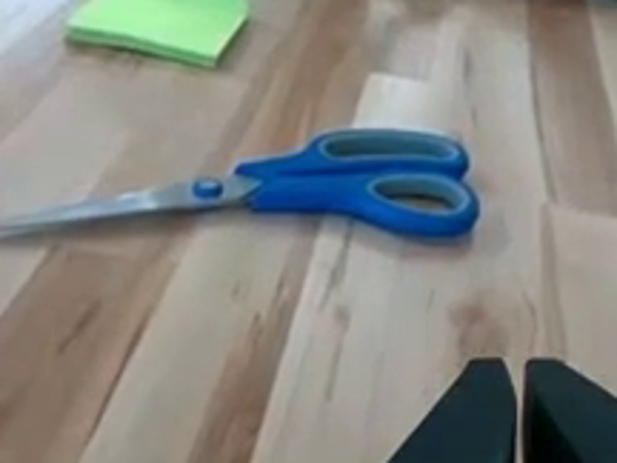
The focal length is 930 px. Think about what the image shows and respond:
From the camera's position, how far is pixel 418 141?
16.01 inches

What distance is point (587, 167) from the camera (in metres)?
0.430

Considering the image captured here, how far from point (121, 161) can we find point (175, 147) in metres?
0.025

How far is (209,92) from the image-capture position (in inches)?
17.66

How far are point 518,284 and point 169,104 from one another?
18.4 cm

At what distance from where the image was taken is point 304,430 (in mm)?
277

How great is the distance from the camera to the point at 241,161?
0.401 metres

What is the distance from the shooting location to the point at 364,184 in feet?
1.227

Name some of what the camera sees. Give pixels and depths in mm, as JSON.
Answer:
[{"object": "blue-handled scissors", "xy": [287, 187], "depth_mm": 370}]

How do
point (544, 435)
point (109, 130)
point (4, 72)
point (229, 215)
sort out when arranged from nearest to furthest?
point (544, 435), point (229, 215), point (109, 130), point (4, 72)

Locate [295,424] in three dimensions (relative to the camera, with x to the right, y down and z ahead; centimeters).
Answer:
(-0.3, 5.7, 27.9)

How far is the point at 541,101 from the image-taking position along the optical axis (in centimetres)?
48.6

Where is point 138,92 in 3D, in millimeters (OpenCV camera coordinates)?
(-75, -63, 440)

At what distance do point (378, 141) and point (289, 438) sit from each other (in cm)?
17.0

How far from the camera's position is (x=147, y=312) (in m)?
0.315

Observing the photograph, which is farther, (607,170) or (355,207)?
(607,170)

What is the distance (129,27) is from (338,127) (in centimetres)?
12.3

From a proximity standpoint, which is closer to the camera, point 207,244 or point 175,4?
point 207,244
